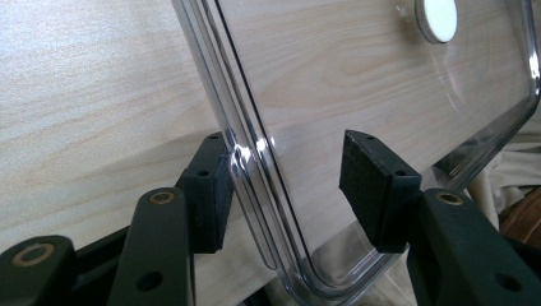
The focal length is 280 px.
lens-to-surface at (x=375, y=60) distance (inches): 6
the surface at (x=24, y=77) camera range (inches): 3
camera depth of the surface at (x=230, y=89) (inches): 4
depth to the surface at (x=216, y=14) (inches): 4
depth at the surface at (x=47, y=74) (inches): 3
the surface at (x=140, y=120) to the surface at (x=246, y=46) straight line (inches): 2
